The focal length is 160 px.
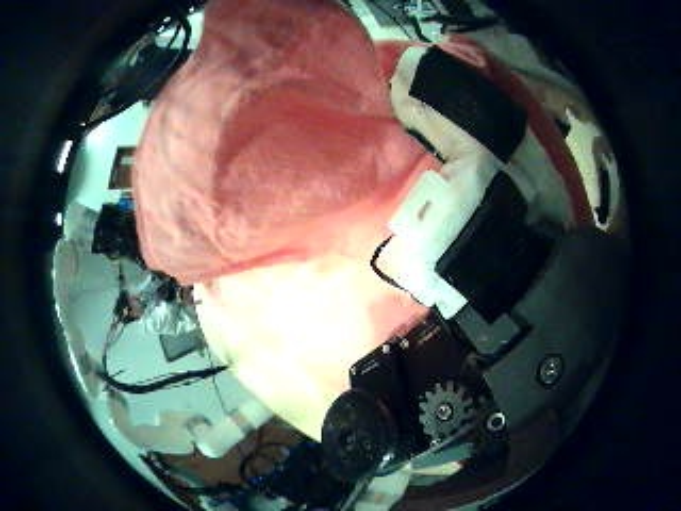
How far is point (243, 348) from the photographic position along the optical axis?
0.310m

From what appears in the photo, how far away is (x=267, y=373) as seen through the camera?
0.900ft

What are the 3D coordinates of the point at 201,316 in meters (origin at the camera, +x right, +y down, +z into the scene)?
(-0.544, 0.265, 0.499)

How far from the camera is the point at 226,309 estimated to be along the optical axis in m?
0.321

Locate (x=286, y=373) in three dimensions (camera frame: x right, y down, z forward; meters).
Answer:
(-0.088, 0.220, 0.236)

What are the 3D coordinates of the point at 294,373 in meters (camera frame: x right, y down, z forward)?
(-0.068, 0.206, 0.223)

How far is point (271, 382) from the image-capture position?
0.898ft

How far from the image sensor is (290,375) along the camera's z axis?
0.231 m

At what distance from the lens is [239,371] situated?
0.372m

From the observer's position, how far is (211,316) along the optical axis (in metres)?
0.403

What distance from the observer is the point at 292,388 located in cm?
23.6

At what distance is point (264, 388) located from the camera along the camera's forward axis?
0.301m
